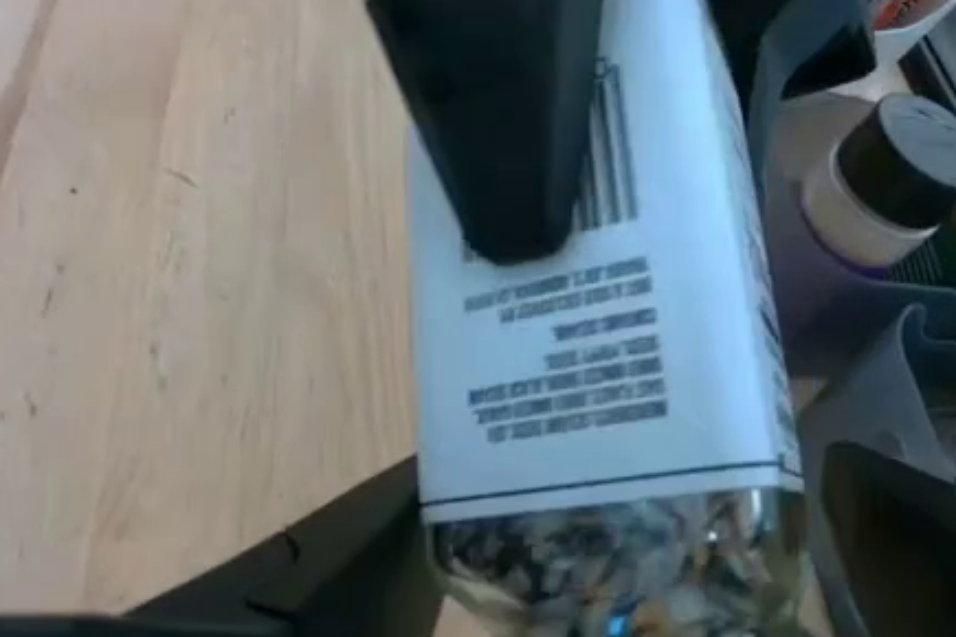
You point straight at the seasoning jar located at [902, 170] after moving 10 centimetres right and 3 centimetres up.
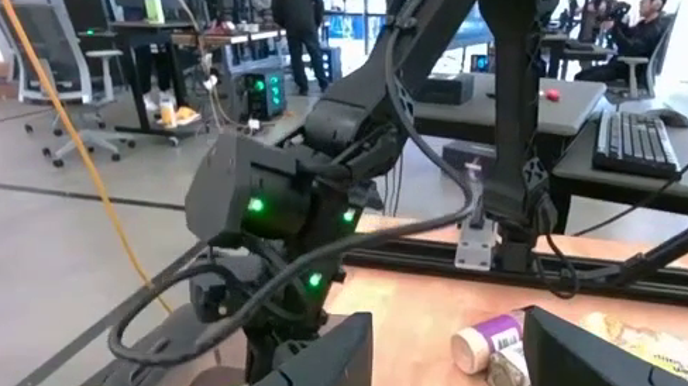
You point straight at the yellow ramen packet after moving 25 centimetres right and 20 centimetres down.
